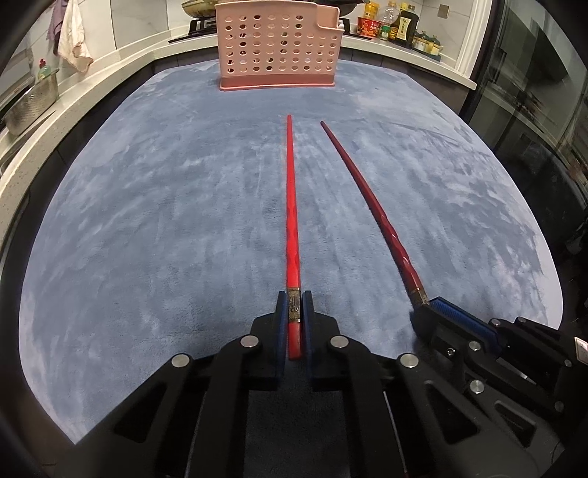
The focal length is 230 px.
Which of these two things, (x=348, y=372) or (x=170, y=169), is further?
(x=170, y=169)

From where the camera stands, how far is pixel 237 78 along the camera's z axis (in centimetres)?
26.6

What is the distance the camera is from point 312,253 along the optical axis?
145 millimetres

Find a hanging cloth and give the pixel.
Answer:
(74,39)

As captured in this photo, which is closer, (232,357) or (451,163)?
(232,357)

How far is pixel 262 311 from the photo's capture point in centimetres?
12.4

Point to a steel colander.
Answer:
(31, 106)

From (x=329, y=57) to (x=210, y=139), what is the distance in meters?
0.232

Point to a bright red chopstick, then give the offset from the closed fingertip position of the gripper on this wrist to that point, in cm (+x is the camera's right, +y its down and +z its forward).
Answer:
(291,206), offset (-0.2, -5.8, 3.1)

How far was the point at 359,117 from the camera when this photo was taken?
0.250 m

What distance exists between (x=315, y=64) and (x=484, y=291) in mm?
360

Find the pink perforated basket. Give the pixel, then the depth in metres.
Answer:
(279, 47), 0.234 metres

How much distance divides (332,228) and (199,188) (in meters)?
0.109

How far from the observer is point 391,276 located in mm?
139

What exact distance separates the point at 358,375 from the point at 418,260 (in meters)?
0.114

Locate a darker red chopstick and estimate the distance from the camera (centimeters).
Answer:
(363,184), 18.0 centimeters

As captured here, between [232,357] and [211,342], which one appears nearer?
[232,357]

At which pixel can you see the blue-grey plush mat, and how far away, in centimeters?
[147,220], 14.9 centimeters

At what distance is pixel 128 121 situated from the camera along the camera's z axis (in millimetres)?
237

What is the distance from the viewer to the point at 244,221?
15.4 centimetres

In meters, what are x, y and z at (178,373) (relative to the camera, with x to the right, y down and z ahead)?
(-0.039, 0.046, 0.059)

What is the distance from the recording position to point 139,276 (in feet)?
0.415

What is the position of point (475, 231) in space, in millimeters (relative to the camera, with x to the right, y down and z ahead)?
(174, -7, 167)
